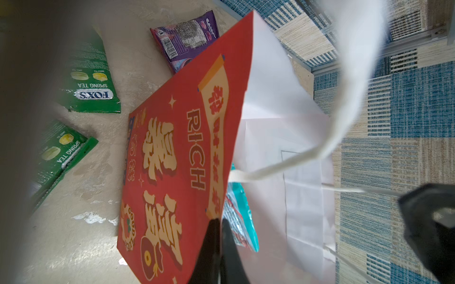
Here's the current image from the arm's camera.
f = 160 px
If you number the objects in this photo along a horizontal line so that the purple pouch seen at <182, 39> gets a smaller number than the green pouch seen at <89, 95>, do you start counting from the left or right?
Right
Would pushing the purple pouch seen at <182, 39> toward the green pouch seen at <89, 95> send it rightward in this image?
No
